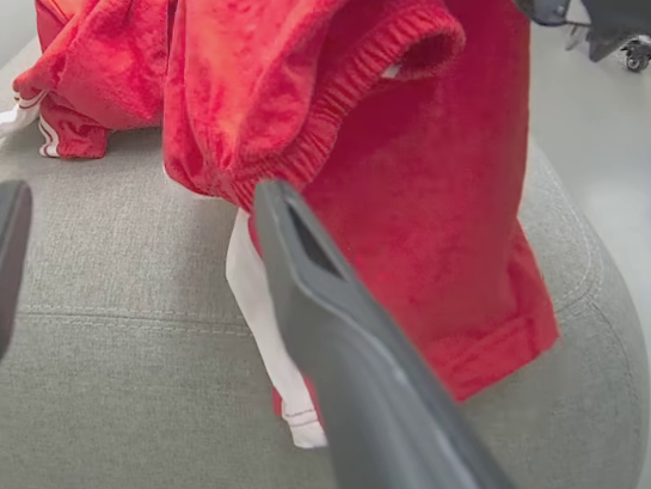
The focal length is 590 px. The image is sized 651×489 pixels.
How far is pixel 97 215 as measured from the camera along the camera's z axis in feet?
1.172

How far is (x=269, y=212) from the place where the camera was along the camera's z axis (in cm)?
9.9

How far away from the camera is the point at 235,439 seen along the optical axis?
0.335 meters

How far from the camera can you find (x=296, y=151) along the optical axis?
0.639ft

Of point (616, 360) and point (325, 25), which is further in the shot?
point (616, 360)

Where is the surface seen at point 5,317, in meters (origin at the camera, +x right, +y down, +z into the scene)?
(-0.047, 0.012, 0.082)

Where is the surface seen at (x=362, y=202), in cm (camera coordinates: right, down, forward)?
(1.5, -1.8, 25.9)

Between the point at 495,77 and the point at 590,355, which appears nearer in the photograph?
the point at 495,77

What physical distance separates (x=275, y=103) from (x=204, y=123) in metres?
0.033

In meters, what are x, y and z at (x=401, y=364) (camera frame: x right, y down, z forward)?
(0.008, 0.013, 0.074)

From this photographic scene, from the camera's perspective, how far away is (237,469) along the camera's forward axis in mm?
345

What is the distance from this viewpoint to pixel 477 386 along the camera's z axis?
29.7 cm

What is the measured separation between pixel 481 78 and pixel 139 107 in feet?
0.749

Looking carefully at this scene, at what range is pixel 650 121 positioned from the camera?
1.227 meters

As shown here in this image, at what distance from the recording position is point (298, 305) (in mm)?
85

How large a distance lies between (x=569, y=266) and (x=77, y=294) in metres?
0.270

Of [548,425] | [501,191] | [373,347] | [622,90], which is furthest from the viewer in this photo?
[622,90]

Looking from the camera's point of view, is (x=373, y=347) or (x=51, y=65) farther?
(x=51, y=65)

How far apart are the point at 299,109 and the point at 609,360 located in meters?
0.239

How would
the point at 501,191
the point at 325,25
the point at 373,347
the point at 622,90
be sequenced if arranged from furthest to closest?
the point at 622,90 > the point at 501,191 > the point at 325,25 > the point at 373,347

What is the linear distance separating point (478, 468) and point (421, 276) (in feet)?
0.676

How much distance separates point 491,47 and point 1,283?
0.654ft

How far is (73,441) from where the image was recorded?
33.9cm
